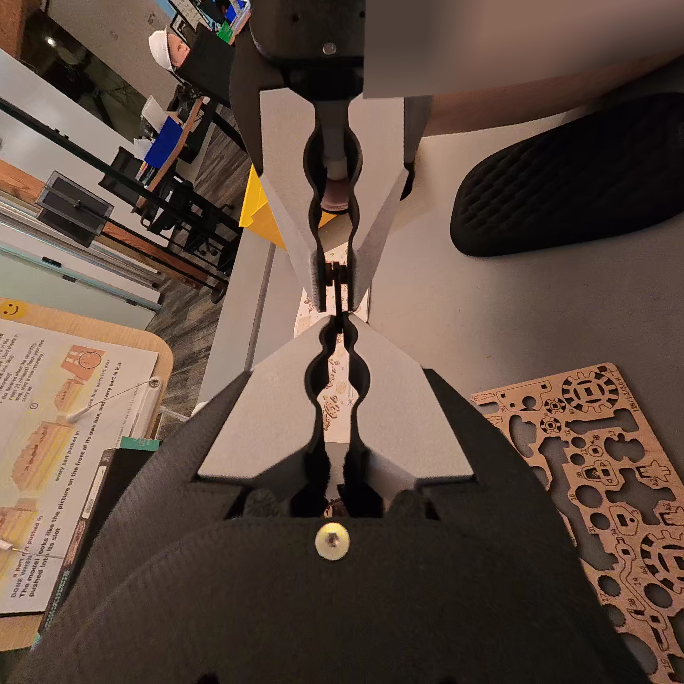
- In this picture, how far from the camera is point [223, 190] (centimeters)?
= 388
- Which is at a greater distance from the camera, point [332, 189] or point [163, 304]?
= point [163, 304]
- How distant is point [163, 304] from point [620, 329] (centimeters)?
= 454
- Depth estimate for point [620, 329], please. I need it in centimeters.
= 21
- How far is point [667, 453] from me, looking through this camera (centimeters)?
= 17
- Can you tell if point [622, 347] is more than 9 centimetres away from the camera?
= yes
- Find the distance between point [622, 347] and point [332, 189]. I need it in centimeters.
= 23
